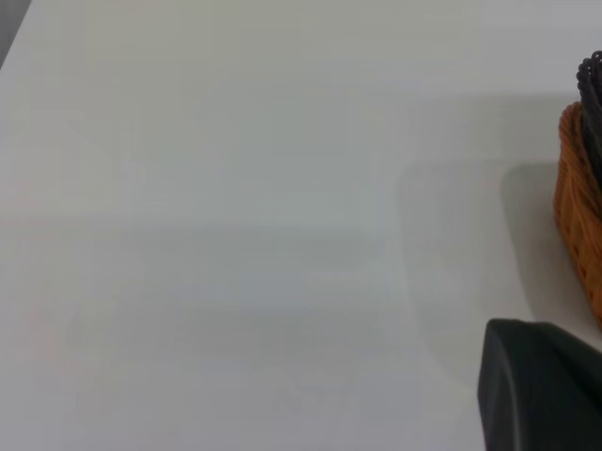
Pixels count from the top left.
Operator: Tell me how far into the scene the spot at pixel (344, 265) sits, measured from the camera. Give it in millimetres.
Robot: 458 mm.
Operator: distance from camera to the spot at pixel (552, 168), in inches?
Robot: 20.5 in.
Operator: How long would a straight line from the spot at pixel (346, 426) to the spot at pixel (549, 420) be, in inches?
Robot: 12.6 in.
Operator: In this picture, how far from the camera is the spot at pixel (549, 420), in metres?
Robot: 0.087 m.
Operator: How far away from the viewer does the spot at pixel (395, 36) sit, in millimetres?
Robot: 606 mm.
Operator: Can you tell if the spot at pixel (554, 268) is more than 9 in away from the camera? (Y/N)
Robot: Y.
